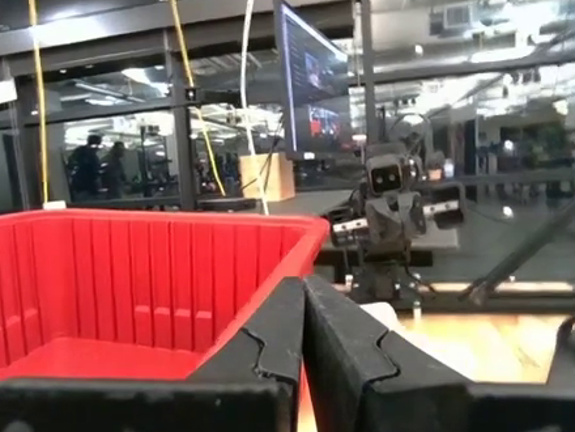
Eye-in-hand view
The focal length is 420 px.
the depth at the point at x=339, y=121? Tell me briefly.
Estimated at 135.0cm.

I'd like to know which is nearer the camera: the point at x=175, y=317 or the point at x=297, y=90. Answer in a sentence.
The point at x=175, y=317 is closer.

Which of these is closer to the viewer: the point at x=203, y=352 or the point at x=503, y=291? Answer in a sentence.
The point at x=203, y=352 sits closer.

